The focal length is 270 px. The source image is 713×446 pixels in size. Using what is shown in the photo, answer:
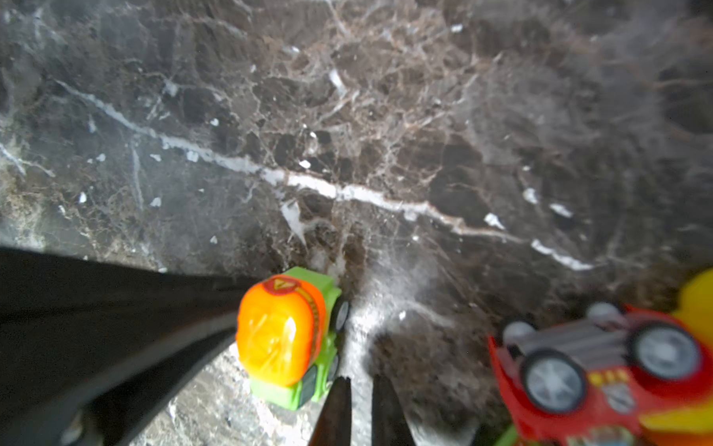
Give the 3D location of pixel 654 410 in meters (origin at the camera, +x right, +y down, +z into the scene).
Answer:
(0.064, 0.037, 0.055)

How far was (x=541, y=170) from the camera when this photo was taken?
0.086m

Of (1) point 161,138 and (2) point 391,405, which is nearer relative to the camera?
(2) point 391,405

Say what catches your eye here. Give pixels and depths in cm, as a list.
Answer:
- orange-and-green mixer truck (282, 339): 7.7 cm
- tabletop (351, 113): 10.8 cm

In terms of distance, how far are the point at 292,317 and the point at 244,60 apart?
112 millimetres

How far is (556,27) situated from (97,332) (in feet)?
0.503

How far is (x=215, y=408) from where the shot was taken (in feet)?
0.449

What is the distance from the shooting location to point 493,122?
0.297 ft

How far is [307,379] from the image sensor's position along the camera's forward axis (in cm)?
8.6

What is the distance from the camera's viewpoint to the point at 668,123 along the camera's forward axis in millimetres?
75

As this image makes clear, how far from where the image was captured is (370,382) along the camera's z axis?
107 mm

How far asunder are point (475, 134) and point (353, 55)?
0.181 ft

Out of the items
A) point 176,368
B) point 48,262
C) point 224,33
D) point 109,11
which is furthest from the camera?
point 109,11

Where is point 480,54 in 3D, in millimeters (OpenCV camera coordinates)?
(42, -52, 92)

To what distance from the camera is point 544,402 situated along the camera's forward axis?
0.059 metres

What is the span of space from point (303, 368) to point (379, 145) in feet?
0.254

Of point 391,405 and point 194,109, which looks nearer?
point 391,405

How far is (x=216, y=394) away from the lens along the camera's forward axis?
0.137m
